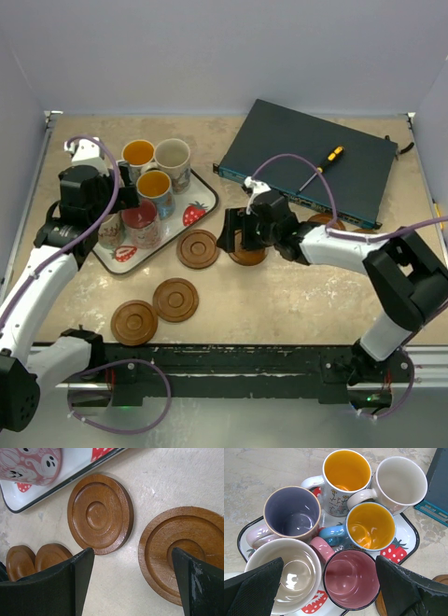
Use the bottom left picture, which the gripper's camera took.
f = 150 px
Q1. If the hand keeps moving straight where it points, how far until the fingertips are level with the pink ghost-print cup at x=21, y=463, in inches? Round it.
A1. 4

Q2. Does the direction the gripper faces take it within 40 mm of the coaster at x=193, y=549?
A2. Nope.

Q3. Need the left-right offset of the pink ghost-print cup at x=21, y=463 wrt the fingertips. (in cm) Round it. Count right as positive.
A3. -14

